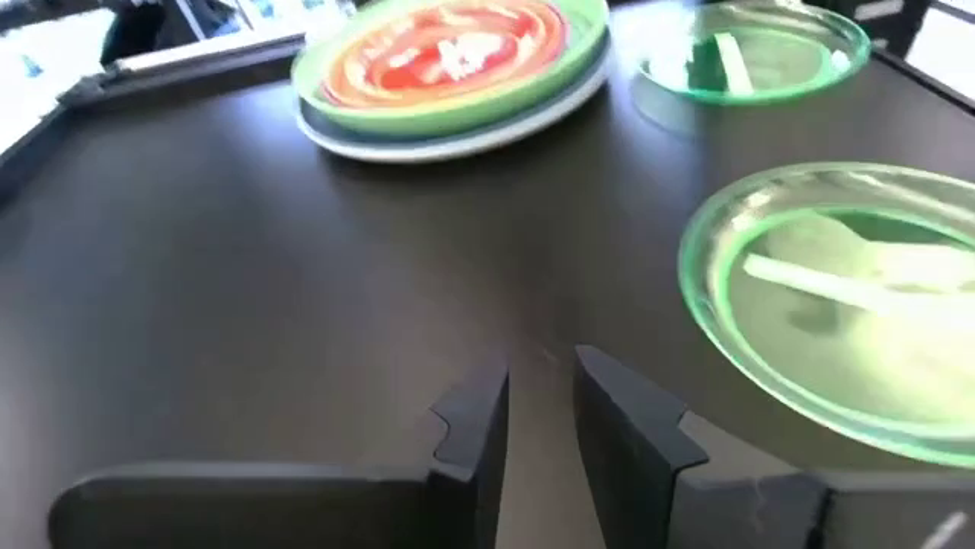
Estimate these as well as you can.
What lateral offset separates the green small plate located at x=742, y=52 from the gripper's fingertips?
I'd say 18.6 cm right.
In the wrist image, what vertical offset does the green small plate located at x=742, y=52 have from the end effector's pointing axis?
Around 9.2 cm up, I think.
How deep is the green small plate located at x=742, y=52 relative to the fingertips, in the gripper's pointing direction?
Close to 32.6 cm.
